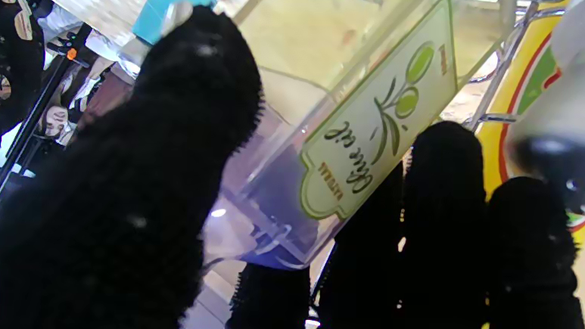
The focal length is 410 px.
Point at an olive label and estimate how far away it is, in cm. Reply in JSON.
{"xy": [370, 120], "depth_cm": 10.5}
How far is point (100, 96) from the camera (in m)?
0.90
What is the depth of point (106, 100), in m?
0.88
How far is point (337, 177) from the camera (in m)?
0.11
